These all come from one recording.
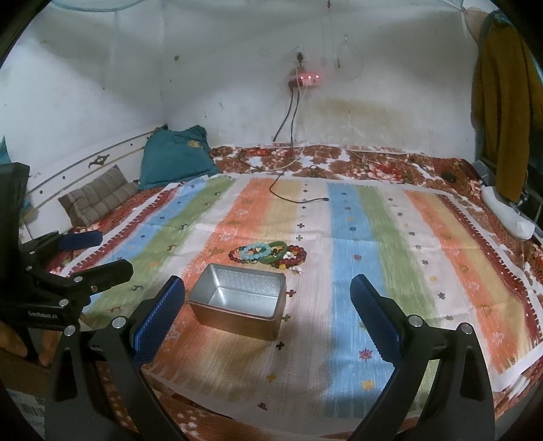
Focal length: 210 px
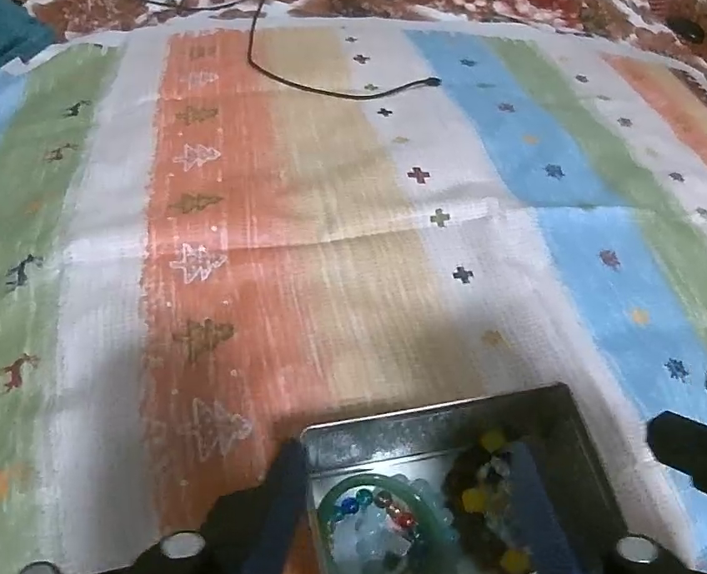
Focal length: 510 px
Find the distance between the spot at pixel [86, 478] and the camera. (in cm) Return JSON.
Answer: {"estimate_cm": 24.5}
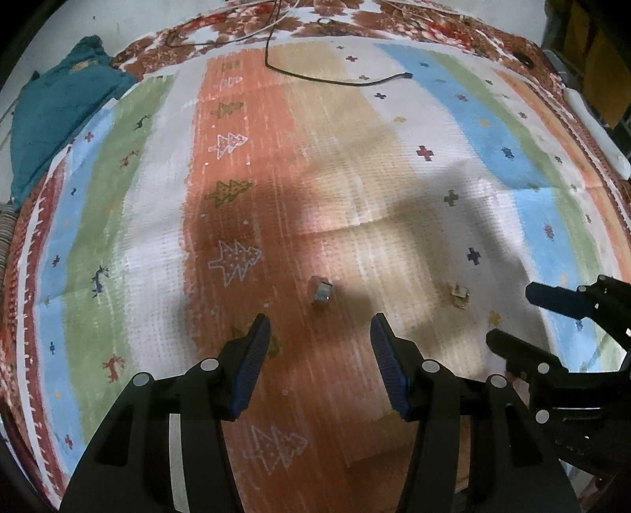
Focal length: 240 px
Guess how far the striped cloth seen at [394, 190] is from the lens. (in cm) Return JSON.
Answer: {"estimate_cm": 19.4}
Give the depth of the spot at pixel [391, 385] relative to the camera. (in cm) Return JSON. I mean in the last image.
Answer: {"estimate_cm": 8.0}
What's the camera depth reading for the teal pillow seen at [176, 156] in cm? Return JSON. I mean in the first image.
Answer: {"estimate_cm": 95.9}
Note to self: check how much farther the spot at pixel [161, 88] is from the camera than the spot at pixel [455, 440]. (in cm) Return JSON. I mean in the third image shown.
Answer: {"estimate_cm": 22.4}
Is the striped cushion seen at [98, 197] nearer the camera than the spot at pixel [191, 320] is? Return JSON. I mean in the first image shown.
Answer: {"estimate": false}
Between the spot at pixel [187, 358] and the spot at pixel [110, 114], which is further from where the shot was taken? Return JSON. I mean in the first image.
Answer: {"estimate": "spot at pixel [110, 114]"}
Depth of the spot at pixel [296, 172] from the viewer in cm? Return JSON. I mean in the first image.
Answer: {"estimate_cm": 92.8}
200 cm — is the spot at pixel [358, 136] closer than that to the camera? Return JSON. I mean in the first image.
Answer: {"estimate": true}
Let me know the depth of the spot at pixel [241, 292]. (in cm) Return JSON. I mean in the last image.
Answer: {"estimate_cm": 16.3}
